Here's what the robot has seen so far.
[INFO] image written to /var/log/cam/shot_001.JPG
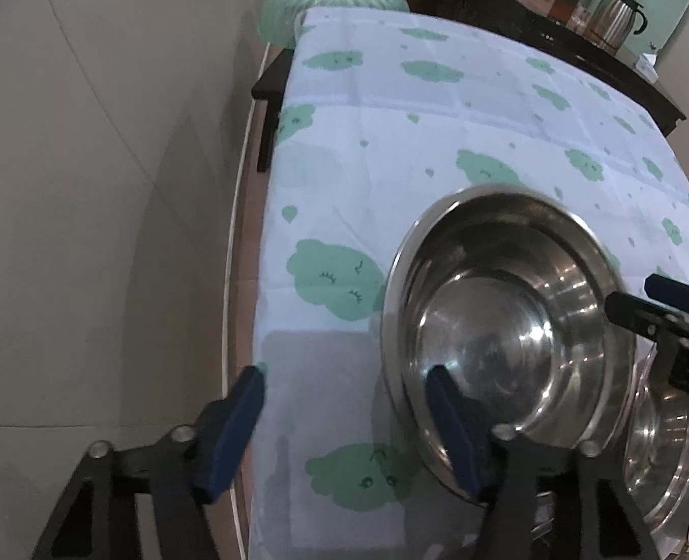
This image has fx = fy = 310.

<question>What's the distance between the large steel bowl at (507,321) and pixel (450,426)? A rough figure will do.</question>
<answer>135 millimeters</answer>
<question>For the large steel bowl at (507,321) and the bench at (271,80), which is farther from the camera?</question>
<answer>the bench</answer>
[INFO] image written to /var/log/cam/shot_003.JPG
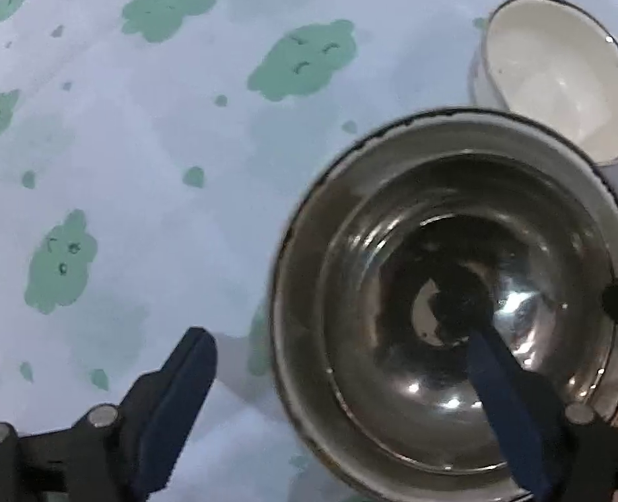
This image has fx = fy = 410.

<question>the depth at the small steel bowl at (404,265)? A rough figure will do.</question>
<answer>161 millimeters</answer>
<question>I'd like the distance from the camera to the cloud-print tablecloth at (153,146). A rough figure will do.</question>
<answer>214 millimeters</answer>
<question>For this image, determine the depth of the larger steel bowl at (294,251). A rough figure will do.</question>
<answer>140 millimeters</answer>
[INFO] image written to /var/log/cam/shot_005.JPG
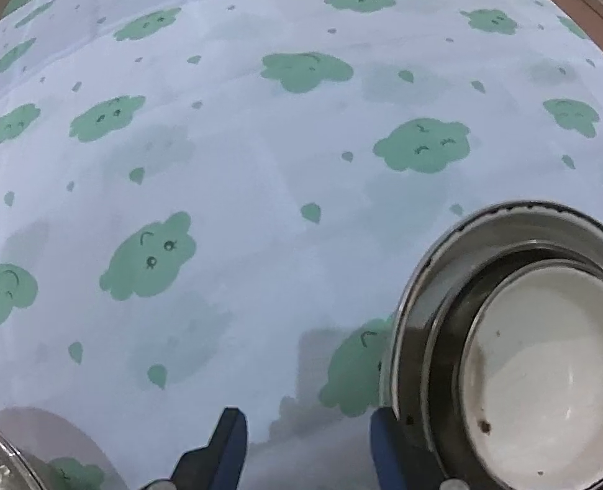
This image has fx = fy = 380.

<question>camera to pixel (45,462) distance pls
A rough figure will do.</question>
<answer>170 millimeters</answer>
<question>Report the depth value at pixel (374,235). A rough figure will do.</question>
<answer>216 millimeters</answer>
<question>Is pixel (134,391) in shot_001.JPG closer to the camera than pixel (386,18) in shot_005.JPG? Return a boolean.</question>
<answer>false</answer>
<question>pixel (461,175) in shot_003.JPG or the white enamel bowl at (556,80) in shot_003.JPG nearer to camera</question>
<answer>pixel (461,175) in shot_003.JPG</answer>
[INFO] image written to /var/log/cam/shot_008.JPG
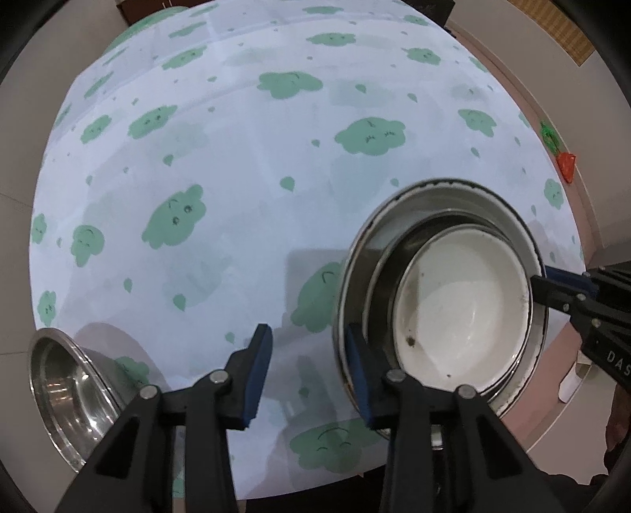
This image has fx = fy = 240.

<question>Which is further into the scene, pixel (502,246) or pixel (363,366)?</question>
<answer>pixel (502,246)</answer>
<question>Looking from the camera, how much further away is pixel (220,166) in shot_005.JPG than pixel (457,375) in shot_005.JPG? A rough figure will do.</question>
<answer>109 millimeters</answer>
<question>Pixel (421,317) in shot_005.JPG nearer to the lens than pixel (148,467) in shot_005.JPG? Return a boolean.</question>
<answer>true</answer>
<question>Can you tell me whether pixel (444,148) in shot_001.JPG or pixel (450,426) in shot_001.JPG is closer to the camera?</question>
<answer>pixel (450,426) in shot_001.JPG</answer>
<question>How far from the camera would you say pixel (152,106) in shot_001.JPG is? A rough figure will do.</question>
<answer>409 millimeters</answer>
